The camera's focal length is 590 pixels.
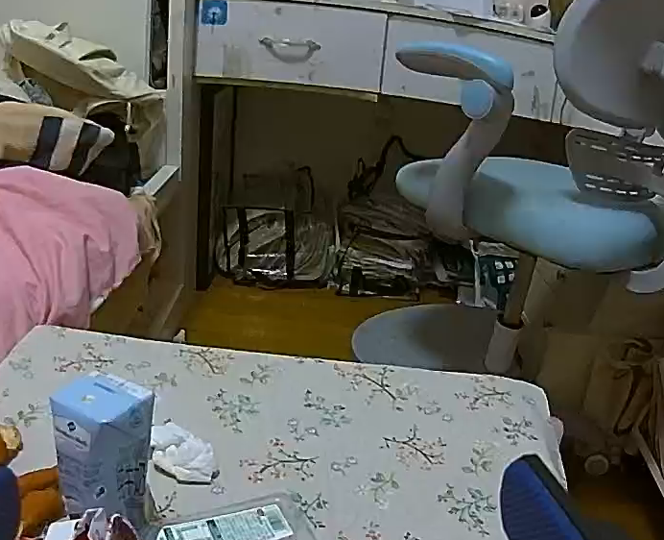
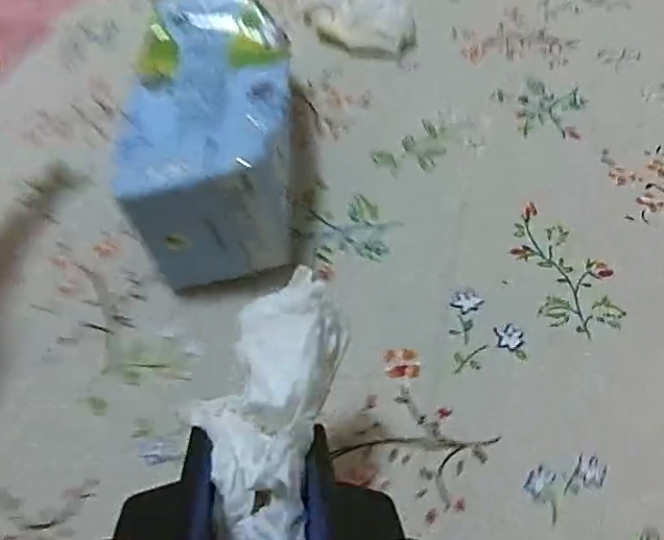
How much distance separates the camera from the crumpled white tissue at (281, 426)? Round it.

It's 11 centimetres away.

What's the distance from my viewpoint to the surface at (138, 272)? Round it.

It's 20 centimetres away.

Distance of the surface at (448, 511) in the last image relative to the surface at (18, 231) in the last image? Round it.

~20 centimetres

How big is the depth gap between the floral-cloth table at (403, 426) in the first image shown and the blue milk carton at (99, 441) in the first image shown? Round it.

It's 22 centimetres farther away.

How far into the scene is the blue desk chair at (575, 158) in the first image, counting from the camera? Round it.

Depth: 71 centimetres.

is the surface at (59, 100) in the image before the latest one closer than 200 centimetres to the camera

Yes.

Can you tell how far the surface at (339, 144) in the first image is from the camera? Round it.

Close to 180 centimetres.

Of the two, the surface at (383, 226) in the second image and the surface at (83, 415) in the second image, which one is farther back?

The surface at (383, 226) in the second image is further.

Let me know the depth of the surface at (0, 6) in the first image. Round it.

I'd say 111 centimetres.

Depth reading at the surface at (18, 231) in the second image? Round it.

The surface at (18, 231) in the second image sits about 22 centimetres away.

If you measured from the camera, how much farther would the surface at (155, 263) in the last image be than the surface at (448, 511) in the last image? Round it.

4 centimetres, approximately.

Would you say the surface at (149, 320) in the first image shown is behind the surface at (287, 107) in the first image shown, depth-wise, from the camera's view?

No.

